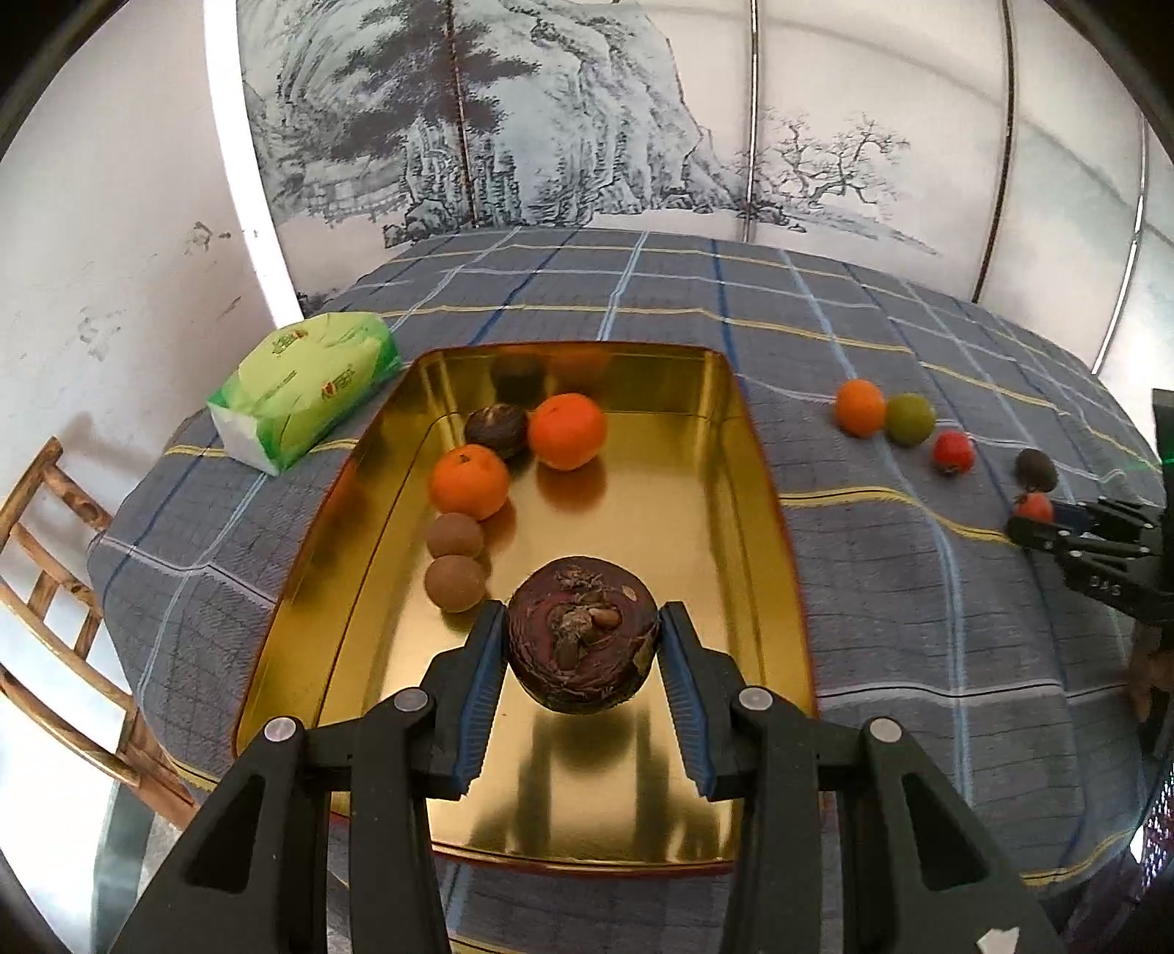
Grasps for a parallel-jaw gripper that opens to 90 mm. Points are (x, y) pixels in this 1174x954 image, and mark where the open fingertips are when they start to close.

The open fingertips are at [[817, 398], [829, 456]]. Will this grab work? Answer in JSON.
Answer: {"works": false, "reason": "slips"}

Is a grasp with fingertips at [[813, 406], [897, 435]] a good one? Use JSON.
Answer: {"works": false, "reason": "blocked"}

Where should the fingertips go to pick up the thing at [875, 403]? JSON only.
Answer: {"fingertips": [[834, 390], [849, 445]]}

